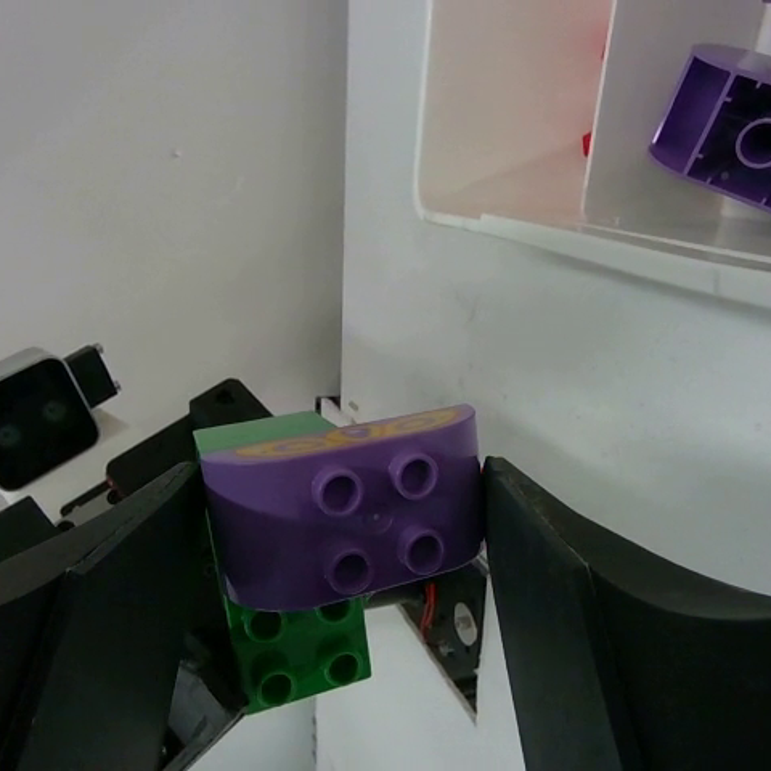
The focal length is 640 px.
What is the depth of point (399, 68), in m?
0.510
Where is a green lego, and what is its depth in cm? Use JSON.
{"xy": [305, 654], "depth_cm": 14.5}
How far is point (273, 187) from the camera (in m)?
0.703
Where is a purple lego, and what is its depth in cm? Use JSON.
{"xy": [334, 514], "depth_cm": 12.2}
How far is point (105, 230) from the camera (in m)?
0.658
